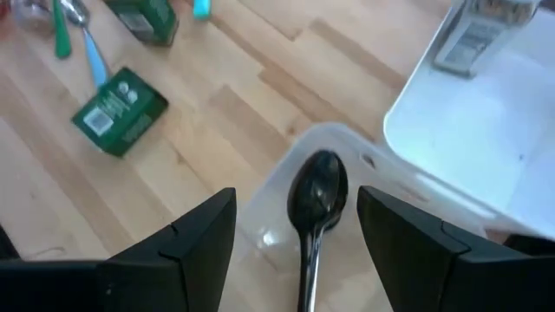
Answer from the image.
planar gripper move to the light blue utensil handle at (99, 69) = Left by 22 cm, then up by 3 cm.
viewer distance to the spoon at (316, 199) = 21 cm.
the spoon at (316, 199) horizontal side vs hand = Right.
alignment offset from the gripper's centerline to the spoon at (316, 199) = Right by 2 cm, then down by 5 cm.
